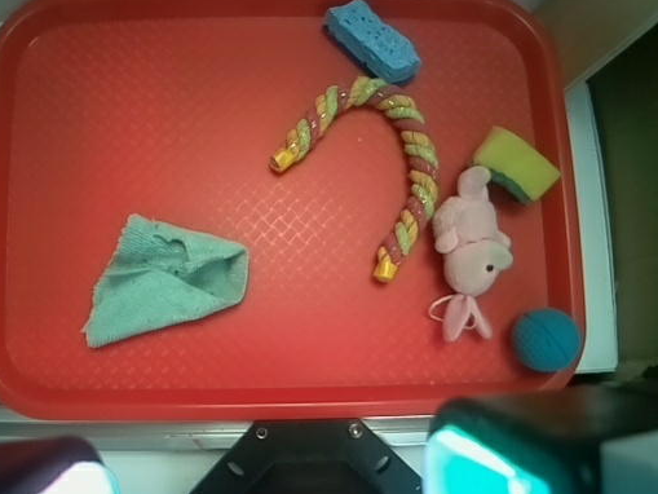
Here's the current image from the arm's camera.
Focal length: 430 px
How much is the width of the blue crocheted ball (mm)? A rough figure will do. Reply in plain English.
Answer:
My estimate is 44 millimeters.
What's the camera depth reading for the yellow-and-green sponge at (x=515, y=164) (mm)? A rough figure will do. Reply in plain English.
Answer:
Estimated at 275 millimeters.
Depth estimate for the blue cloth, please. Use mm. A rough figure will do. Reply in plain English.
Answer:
It's 281 millimeters away.
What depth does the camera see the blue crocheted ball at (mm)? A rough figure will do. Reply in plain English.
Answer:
It's roughly 273 millimeters from the lens.
